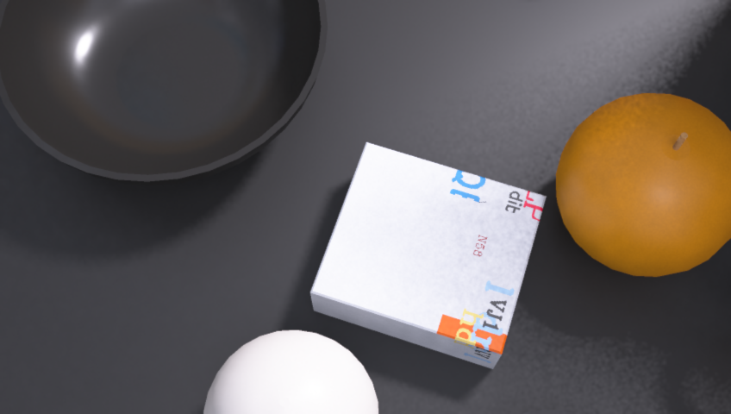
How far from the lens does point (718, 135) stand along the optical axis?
1.164ft

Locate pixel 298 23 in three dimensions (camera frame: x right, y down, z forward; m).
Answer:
(-0.032, -0.086, 0.427)

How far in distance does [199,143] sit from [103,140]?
0.144ft

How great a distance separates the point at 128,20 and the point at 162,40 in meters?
0.021

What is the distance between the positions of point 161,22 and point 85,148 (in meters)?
0.081

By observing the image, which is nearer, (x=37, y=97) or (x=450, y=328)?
(x=450, y=328)

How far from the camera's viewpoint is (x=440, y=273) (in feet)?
1.224

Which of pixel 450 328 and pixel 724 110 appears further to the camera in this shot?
pixel 724 110

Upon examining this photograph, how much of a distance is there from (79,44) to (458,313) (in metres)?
0.225

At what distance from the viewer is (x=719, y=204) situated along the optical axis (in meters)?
0.348

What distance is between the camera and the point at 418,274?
14.69 inches

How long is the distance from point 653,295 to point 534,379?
67 mm

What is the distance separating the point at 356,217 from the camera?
38.3 cm

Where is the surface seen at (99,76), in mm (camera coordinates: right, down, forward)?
(-128, -63, 437)

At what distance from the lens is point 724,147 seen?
35.3cm

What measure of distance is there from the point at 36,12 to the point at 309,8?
0.128 m

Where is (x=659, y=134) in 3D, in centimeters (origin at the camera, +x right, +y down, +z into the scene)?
(11.4, -2.8, 35.1)

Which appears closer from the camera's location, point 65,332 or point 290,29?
point 65,332

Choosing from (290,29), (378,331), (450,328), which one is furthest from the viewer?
(290,29)

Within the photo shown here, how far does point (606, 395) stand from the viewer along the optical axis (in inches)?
15.06

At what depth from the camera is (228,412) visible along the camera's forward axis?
32.1 centimetres

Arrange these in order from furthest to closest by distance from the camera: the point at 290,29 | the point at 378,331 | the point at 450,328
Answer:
the point at 290,29 > the point at 378,331 > the point at 450,328

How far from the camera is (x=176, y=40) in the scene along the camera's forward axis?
44.5 cm
